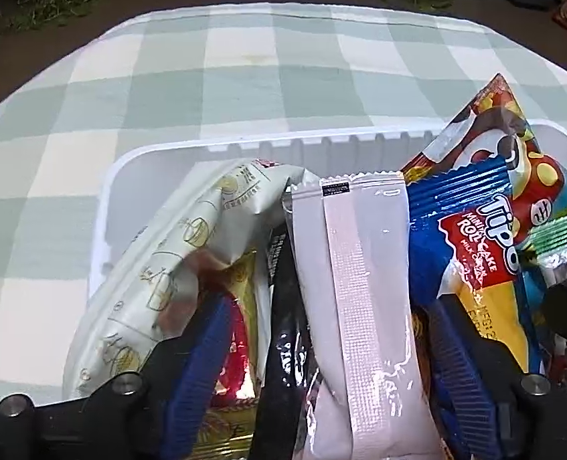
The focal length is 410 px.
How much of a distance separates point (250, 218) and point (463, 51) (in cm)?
29.1

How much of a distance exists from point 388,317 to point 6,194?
0.225 meters

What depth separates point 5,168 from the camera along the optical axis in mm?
222

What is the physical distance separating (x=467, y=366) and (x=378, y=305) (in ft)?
0.131

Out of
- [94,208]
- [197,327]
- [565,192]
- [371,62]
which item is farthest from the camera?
[371,62]

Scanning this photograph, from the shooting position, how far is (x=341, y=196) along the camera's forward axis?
0.149m

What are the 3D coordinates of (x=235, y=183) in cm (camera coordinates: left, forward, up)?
(1.7, 14.7, 1.7)

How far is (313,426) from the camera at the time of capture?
0.105 m

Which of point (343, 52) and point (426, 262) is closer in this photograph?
point (426, 262)

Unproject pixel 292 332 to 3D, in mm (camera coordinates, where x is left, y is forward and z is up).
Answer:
(-2, 135, -34)

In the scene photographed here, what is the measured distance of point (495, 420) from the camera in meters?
0.065

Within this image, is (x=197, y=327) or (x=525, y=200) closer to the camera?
(x=197, y=327)

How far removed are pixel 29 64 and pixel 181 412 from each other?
59.72 inches

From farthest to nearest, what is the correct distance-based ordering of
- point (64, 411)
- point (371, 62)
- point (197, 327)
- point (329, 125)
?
point (371, 62) → point (329, 125) → point (197, 327) → point (64, 411)

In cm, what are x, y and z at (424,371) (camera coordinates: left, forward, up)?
(-4.2, 11.6, -4.4)

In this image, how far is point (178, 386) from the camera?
81mm

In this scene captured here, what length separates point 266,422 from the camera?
4.94 inches

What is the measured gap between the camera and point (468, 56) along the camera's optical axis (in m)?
0.318

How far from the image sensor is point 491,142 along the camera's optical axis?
0.490ft

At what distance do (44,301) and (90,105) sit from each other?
0.476ft

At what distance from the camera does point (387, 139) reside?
20.4 centimetres

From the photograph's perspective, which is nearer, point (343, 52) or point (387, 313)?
point (387, 313)

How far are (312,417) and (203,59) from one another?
0.255 meters
